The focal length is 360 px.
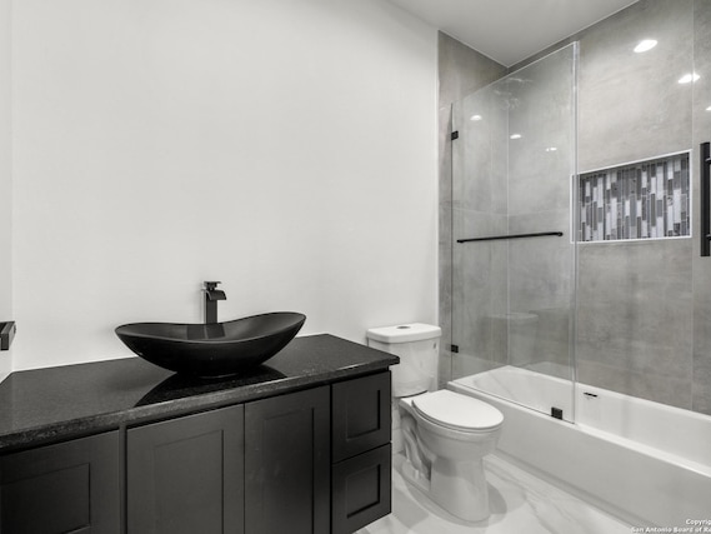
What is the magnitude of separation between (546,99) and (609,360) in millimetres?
1648

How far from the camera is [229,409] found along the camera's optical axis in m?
1.08

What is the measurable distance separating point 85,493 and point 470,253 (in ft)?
7.48

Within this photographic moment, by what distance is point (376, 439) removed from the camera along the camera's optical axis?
4.67 ft

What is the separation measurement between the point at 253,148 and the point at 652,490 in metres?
2.40

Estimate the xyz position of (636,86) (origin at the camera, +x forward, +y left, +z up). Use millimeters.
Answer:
(2209, -1658, 1065)

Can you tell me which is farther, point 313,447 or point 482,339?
point 482,339

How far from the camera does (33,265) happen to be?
119cm

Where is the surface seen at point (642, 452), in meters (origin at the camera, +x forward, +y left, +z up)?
(1.73, -1.32, -0.86)

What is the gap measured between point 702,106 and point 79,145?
9.59ft

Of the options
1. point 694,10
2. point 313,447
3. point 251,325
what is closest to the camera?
point 313,447

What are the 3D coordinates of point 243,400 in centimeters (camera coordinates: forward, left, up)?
(111, 36, -42)

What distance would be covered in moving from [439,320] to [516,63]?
2084mm

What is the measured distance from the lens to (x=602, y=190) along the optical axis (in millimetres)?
2395

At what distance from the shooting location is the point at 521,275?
240 centimetres

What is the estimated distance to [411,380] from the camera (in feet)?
6.68

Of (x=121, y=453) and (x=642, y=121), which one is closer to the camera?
(x=121, y=453)

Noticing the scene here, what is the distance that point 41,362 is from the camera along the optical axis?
1.22 metres

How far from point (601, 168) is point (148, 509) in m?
2.87

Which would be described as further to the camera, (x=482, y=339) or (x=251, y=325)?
(x=482, y=339)

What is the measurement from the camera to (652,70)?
84.5 inches

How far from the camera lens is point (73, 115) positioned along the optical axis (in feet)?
4.13

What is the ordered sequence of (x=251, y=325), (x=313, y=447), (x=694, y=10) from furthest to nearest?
(x=694, y=10)
(x=251, y=325)
(x=313, y=447)
